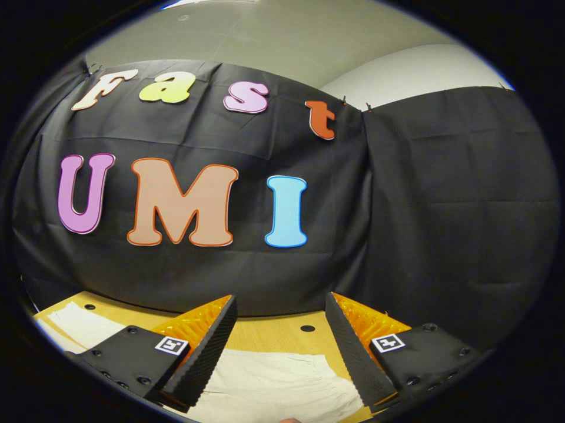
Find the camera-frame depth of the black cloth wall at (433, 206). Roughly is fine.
around 65 cm

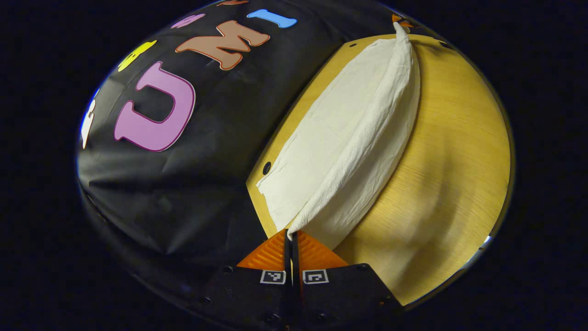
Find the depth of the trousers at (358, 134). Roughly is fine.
around 13 cm

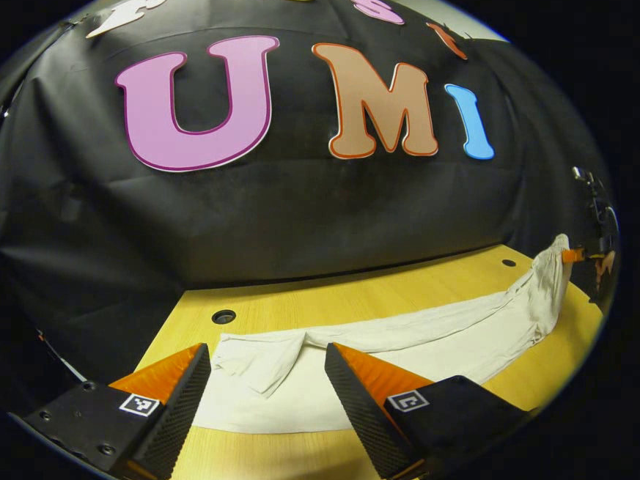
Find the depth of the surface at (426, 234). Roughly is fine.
around 58 cm

